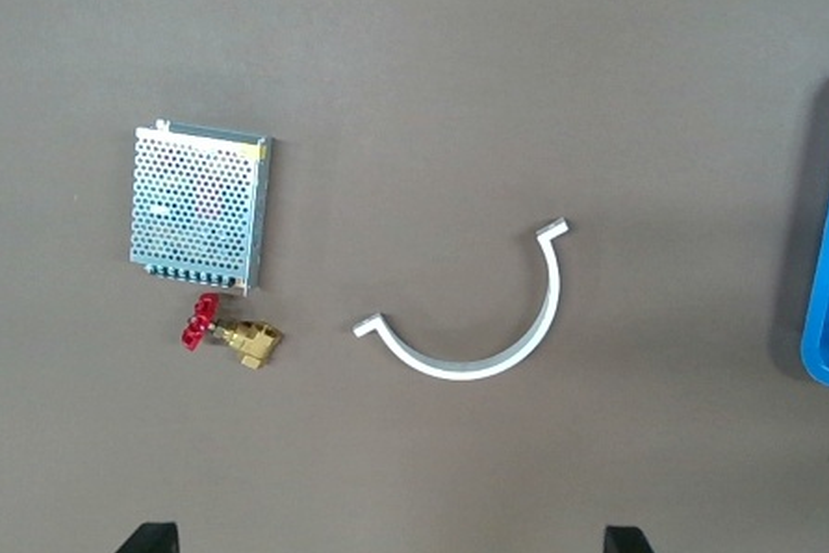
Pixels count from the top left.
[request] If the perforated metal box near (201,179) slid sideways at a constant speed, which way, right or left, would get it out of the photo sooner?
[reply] Left.
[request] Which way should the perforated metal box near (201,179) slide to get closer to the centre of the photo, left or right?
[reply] Right.
